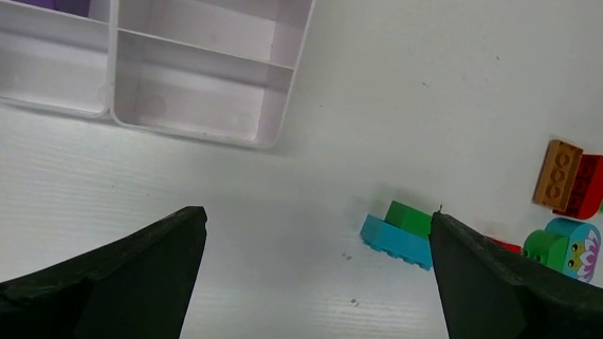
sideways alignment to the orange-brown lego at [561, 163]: right by 0.22 m
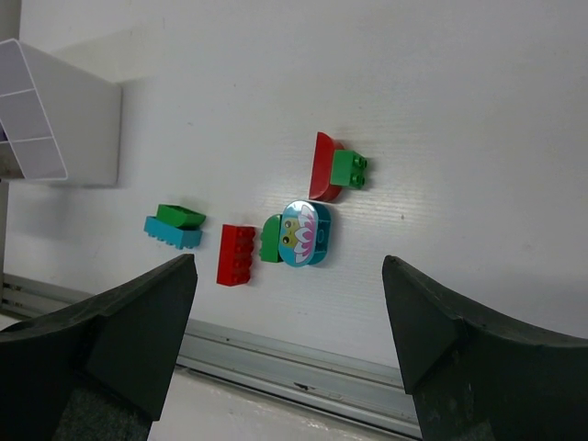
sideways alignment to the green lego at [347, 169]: right by 0.04 m
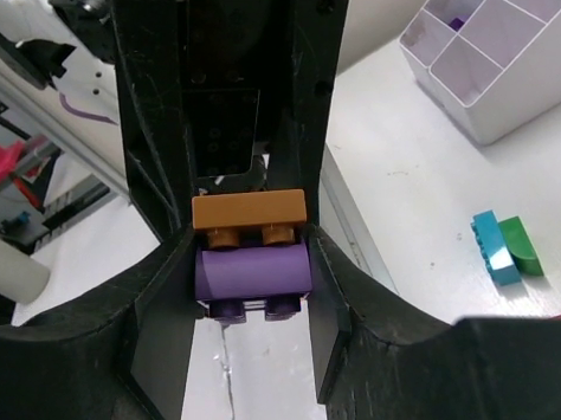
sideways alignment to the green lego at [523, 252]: right by 0.23 m
